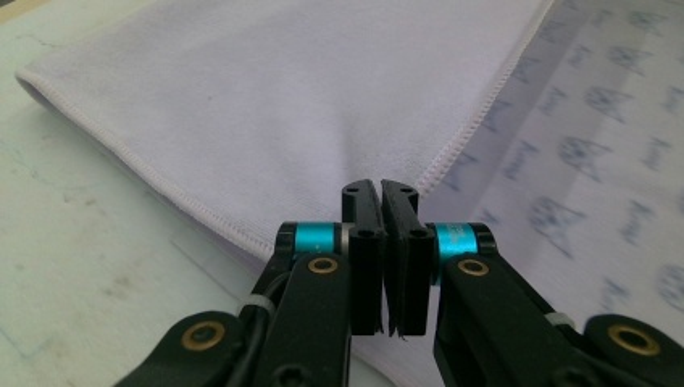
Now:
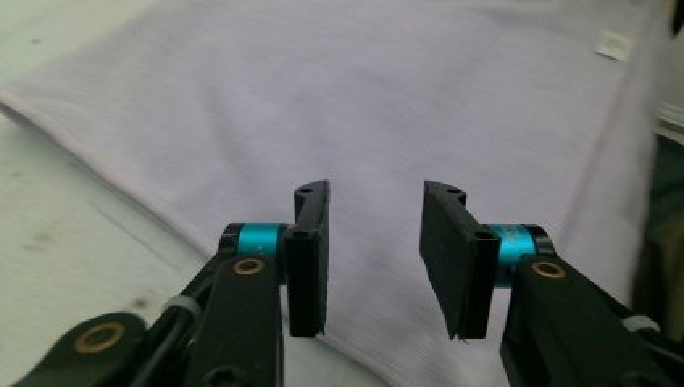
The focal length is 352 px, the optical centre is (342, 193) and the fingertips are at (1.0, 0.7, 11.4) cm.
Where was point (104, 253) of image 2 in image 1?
[191, 306]
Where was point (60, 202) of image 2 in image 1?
[139, 238]
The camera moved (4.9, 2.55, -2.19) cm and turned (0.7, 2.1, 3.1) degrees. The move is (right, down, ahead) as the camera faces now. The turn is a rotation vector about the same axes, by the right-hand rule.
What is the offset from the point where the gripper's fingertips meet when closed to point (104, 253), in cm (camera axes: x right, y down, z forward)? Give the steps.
In image 1: (191, 306)
Lens distortion: small
Without the rotation = (191, 306) rotated by (-0.7, -2.1, -3.1) degrees = (181, 321)
Disparity in x = 181 - 104 = 77 px
Pixels from centre = 181 - 342 = -161 px
Depth = (focal length · move right - pixels from centre · move ahead) / disparity = (352 · 4.9 - (-161) · (-2.19)) / 77 = (1724.8 - 352.59) / 77 = 1372.21 / 77 = 17.8 cm
Right of the camera ≈ -12.2 cm
Down from the camera ≈ 3.1 cm
Offset = (right, down, depth) - fingertips = (-12.2, 3.1, 17.8) - (1.0, 0.7, 11.4) = (-13.2, 2.4, 6.4) cm
Between the fingers? no
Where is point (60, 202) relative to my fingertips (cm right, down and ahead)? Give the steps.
In image 1: (139, 238)
Lens distortion: small
Without the rotation = (139, 238) rotated by (-0.7, -2.1, -3.1) degrees = (124, 255)
Disparity in x = 124 - 60 = 64 px
Pixels from centre = 124 - 342 = -218 px
Depth = (focal length · move right - pixels from centre · move ahead) / disparity = (352 · 4.9 - (-218) · (-2.19)) / 64 = (1724.8 - 477.42) / 64 = 1247.38 / 64 = 19.5 cm
Right of the camera ≈ -15.8 cm
Down from the camera ≈ 0.5 cm
Offset = (right, down, depth) - fingertips = (-15.8, 0.5, 19.5) - (1.0, 0.7, 11.4) = (-16.8, -0.2, 8.1) cm
Between the fingers? no
